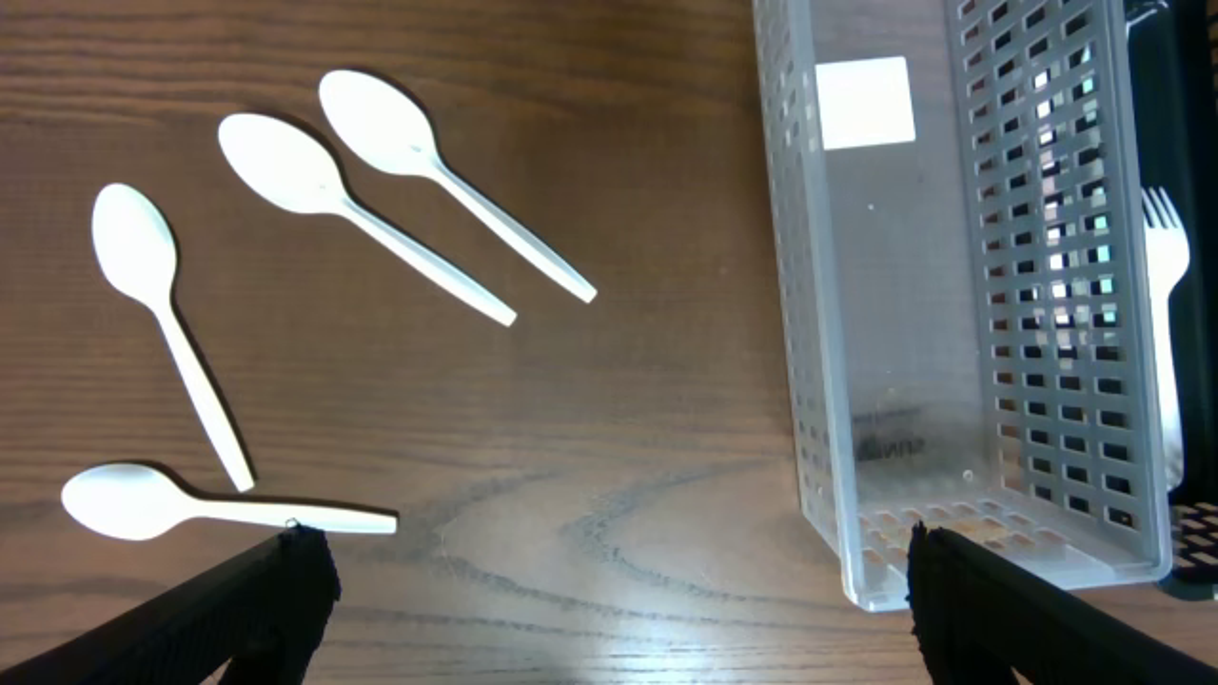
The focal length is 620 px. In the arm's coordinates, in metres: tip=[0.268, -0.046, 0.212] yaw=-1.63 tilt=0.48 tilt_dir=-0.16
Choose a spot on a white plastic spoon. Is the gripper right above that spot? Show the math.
White plastic spoon: pixel (134, 238)
Where the gripper would land: (589, 419)
Gap right in the picture ≈ -0.231 m
Gap up in the picture ≈ 0.090 m
Picture right, in the arm's axes = (cos(yaw), sin(yaw)) = (cos(-1.63), sin(-1.63)) = (-0.059, -0.998)
Picture up, in the arm's axes = (-sin(yaw), cos(yaw)) = (0.998, -0.059)
Move = gap right × picture right + gap up × picture up = -0.231 × (-0.059, -0.998) + 0.090 × (0.998, -0.059) = (0.103, 0.225) m
New position = tip + move = (0.268, -0.046) + (0.103, 0.225) = (0.371, 0.179) m
Length of the move = √(0.103² + 0.225²) = 0.247 m
Lined up (within 0.02 m)? 0.247 ≥ 0.02, so no
